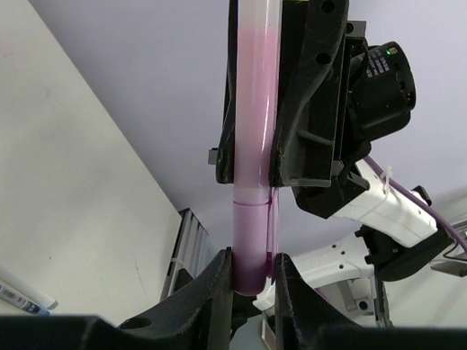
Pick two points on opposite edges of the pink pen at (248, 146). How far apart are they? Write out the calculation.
Actual span ≈ 1.3 cm
Edge pixels: (235, 146), (270, 147)
Span in pixels = √((270 - 235)² + (147 - 146)²) = 35 px
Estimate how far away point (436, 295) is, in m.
1.202
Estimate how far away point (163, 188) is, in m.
0.794
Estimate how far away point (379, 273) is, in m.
0.515
